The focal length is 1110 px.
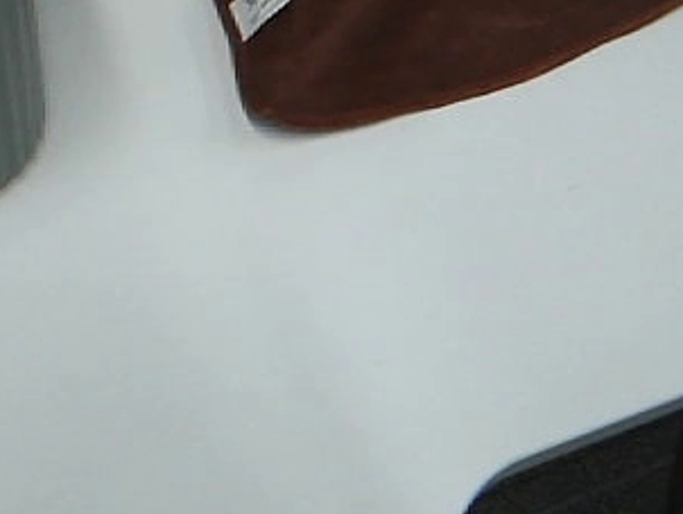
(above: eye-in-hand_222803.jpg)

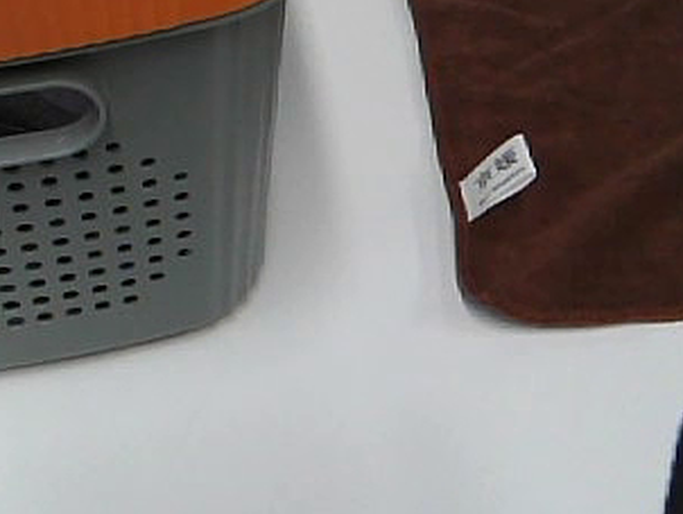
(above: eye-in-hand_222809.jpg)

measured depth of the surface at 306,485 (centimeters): 40
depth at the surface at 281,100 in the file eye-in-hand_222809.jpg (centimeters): 52
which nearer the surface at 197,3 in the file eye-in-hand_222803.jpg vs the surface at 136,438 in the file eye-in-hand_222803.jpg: surface at 136,438 in the file eye-in-hand_222803.jpg
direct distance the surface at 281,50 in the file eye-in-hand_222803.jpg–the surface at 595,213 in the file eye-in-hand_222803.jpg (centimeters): 14
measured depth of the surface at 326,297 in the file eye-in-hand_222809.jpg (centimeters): 45
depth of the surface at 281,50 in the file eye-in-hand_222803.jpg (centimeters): 46
